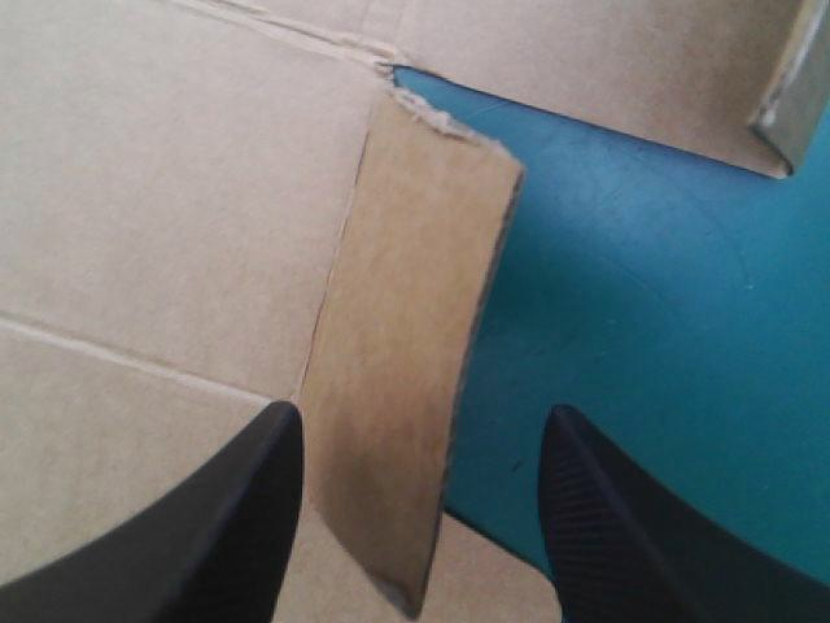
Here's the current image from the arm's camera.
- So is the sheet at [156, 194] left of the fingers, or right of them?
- Left.
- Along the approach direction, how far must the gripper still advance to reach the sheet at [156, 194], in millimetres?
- 74 millimetres.
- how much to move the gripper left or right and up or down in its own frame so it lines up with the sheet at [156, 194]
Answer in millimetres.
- Left by 74 millimetres, then up by 32 millimetres.
